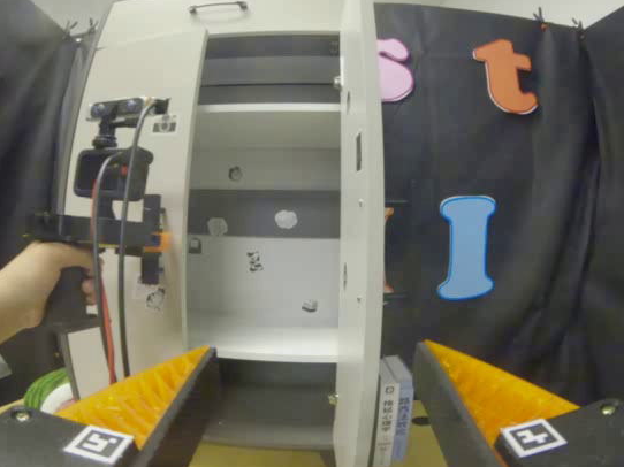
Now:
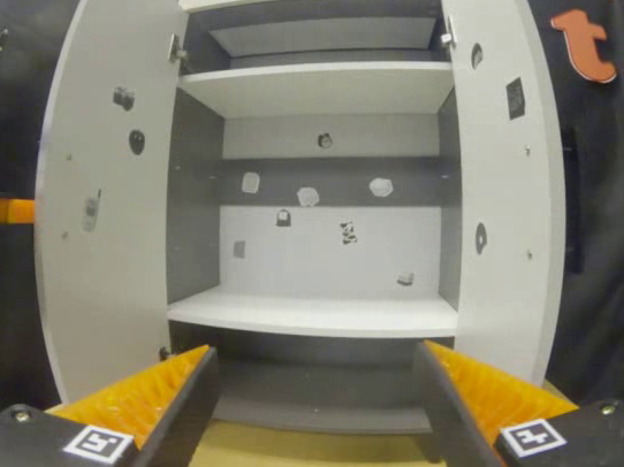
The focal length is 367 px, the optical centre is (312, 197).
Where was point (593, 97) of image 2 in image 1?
[511, 128]
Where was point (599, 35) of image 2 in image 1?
[523, 65]
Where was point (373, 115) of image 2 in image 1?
[281, 149]
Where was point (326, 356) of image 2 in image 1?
[238, 377]
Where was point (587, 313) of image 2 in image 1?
[502, 338]
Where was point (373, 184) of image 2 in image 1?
[279, 216]
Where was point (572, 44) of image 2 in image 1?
[493, 75]
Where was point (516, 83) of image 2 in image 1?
[360, 135]
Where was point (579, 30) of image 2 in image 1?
[502, 61]
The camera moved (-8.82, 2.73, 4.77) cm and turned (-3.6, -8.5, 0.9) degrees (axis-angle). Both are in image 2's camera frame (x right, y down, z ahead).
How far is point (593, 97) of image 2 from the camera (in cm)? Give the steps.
Match in image 1: (511, 128)
Lens distortion: too large to triangulate
Depth ≈ 76.4 cm
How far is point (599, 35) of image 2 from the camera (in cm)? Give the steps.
Match in image 1: (523, 65)
Lens distortion: too large to triangulate
Depth ≈ 75.9 cm
